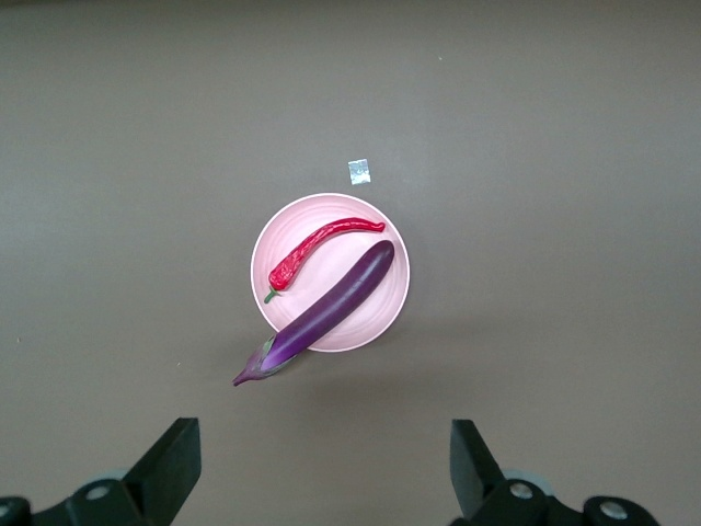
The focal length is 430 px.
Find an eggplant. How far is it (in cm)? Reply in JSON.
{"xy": [329, 309], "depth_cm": 48.8}
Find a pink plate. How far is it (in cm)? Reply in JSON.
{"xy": [394, 306], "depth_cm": 52.9}
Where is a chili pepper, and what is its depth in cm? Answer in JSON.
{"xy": [309, 243], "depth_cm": 52.2}
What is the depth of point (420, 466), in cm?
56.3
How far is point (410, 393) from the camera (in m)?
0.557
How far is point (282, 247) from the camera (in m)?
0.537
